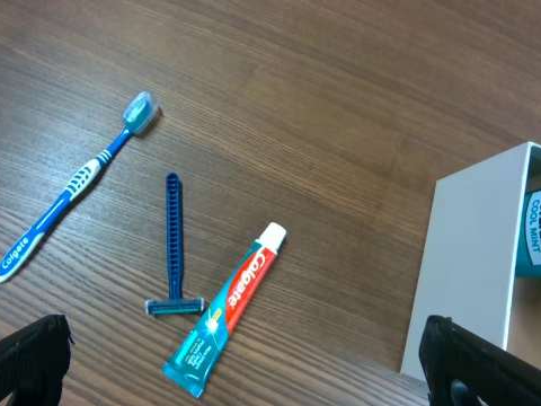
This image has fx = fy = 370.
Input: Turn this picture upside down. Is the blue-and-white toothbrush located at (x=71, y=185) then on the left or right of the toothpaste tube located at (x=223, y=310)?
Output: right
Input: Moving the blue-and-white toothbrush located at (x=71, y=185) only sideways to close the gap with the toothpaste tube located at (x=223, y=310), does it go right or left?
Output: right
Input: If the gripper is at the image centre, which way, right or left, must it move in the image to get away from the blue razor located at (x=173, y=248)?
Output: right
Input: From which side should air be blown at the blue razor located at (x=173, y=248) to move it toward the photo's middle, right or left?
Output: left
Input: In a y-up frame laid over the photo, is the y component of the offset vector from the blue razor located at (x=173, y=248) toward the blue-and-white toothbrush located at (x=71, y=185) positive or negative?
Output: positive
